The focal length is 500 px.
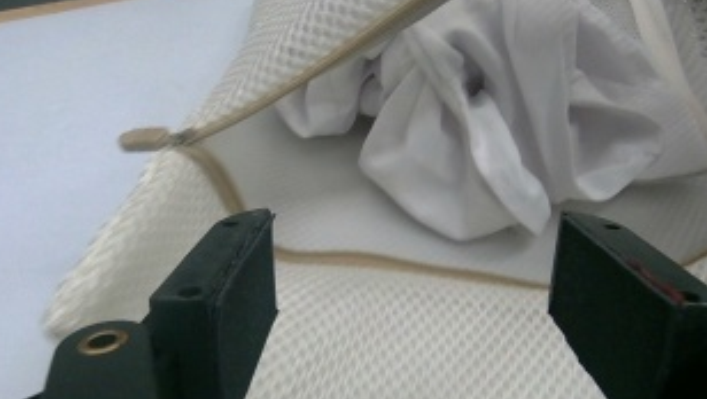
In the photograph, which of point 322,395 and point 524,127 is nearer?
point 322,395

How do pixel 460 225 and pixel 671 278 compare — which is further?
pixel 460 225

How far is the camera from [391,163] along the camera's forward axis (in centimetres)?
21.9

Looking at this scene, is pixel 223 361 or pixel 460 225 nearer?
pixel 223 361

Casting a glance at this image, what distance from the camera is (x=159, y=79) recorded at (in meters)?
0.318

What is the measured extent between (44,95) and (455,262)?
10.07 inches

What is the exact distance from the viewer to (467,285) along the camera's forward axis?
0.615 ft

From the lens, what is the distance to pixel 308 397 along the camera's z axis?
0.149m

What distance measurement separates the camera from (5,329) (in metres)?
0.174

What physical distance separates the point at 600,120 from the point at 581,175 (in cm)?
2.5

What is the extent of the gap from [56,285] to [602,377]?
0.188m

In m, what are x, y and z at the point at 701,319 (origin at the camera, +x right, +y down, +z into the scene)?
(0.048, 0.017, 0.067)

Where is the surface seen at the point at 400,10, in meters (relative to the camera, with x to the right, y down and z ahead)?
(0.015, -0.058, 0.156)

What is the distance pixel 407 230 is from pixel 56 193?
16.0cm

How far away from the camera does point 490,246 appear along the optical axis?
0.210 meters

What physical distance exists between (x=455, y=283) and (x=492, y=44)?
9.6 centimetres

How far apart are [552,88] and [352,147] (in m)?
0.099

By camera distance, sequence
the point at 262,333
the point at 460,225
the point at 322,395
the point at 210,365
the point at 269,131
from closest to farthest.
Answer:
the point at 210,365
the point at 262,333
the point at 322,395
the point at 460,225
the point at 269,131

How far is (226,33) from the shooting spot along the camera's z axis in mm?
378

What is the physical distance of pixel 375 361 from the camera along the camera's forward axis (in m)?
0.159

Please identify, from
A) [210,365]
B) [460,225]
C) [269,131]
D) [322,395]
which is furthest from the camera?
[269,131]

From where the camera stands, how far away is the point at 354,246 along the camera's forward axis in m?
0.205

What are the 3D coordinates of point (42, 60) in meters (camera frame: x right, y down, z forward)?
(-0.201, -0.089, 0.330)
